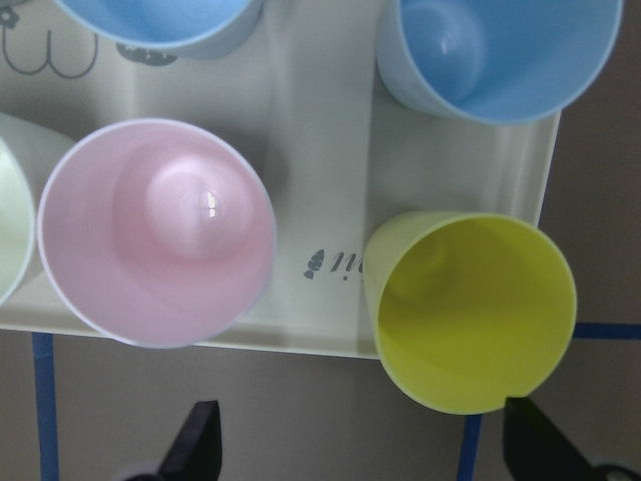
Operator: If I nudge the IKEA cup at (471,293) horizontally to decrease its separation from the gripper, does it move left or right?
A. left B. right
Robot: A. left
Operator: Should a planner that only sees the right half of the picture be able to grasp the IKEA cup?
A. yes B. no
Robot: A. yes
